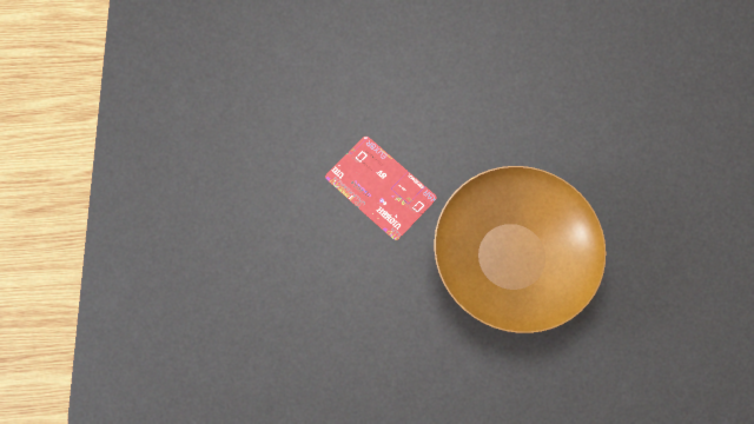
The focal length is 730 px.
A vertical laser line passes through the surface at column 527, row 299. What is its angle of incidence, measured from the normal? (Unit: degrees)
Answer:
32 degrees
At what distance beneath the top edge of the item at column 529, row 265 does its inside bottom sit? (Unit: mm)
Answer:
36 millimeters
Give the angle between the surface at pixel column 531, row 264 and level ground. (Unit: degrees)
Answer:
0 degrees
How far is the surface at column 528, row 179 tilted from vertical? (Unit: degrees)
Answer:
39 degrees
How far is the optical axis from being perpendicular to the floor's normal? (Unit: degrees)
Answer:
74 degrees
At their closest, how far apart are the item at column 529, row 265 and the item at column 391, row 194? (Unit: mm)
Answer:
31 millimeters
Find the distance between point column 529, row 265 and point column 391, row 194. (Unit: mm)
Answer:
133 millimeters
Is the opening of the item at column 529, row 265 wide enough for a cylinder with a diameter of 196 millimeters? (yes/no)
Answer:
no
